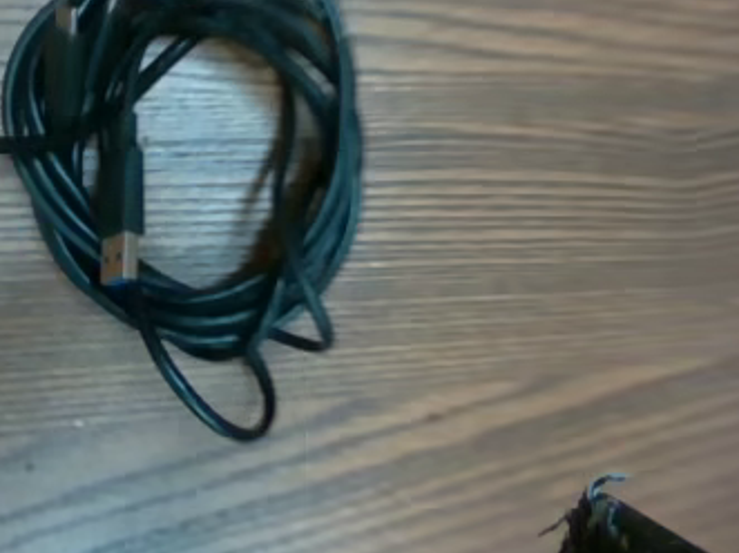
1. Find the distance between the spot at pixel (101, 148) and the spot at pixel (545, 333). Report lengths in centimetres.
It's about 17.2 cm.
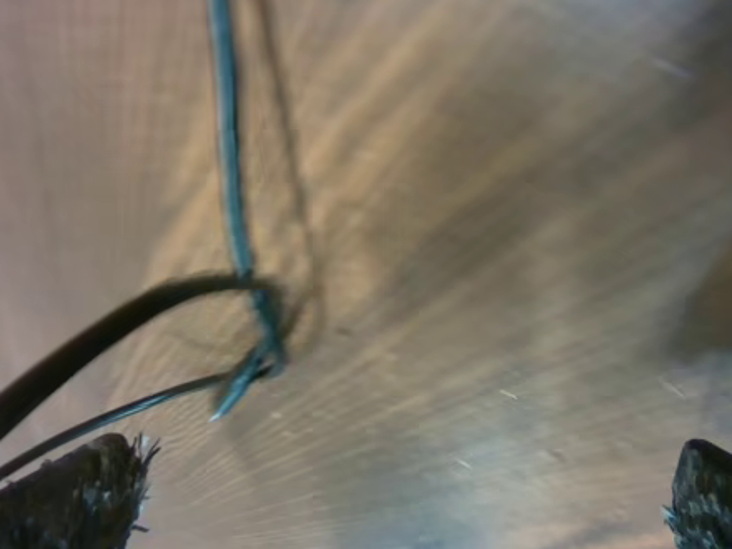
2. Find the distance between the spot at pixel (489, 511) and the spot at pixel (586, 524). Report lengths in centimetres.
It's about 3.5 cm.
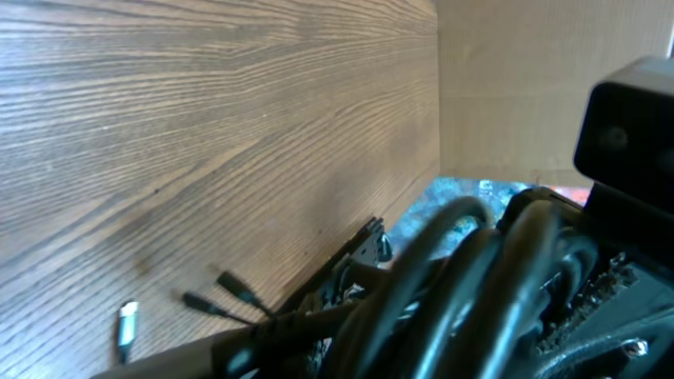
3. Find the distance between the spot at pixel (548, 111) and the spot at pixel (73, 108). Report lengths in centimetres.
It's about 85.3 cm.
